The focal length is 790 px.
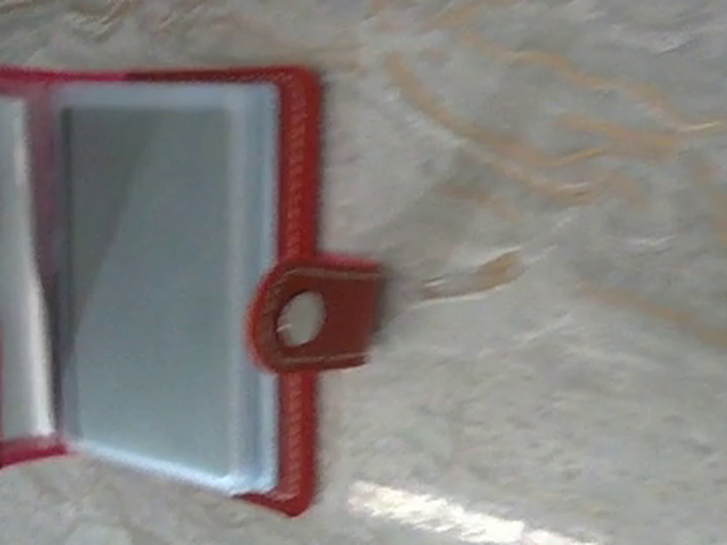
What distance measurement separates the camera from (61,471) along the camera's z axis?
23.9 centimetres

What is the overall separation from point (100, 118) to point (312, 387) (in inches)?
3.38

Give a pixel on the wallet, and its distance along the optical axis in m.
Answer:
(150, 292), 0.200 m

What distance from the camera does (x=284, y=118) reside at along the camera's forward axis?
0.580ft

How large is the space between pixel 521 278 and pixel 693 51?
0.170 feet

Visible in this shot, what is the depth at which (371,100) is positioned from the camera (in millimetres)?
170

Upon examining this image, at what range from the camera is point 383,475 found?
178 mm

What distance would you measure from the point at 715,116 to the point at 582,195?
0.027 m

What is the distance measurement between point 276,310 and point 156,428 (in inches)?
2.92

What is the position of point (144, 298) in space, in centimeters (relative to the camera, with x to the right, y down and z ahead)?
(-5.4, 0.7, 20.1)

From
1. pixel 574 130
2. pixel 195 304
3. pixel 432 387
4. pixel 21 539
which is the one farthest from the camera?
pixel 21 539

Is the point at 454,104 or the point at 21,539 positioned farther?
the point at 21,539

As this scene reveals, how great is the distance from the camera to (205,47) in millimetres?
192

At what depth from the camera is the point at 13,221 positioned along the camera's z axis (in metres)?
0.206

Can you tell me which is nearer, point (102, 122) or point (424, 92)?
point (424, 92)

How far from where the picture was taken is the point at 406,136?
166mm

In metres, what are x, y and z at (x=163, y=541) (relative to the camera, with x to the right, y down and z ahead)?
(-0.055, 0.074, 0.219)

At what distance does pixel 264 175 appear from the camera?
17.9cm
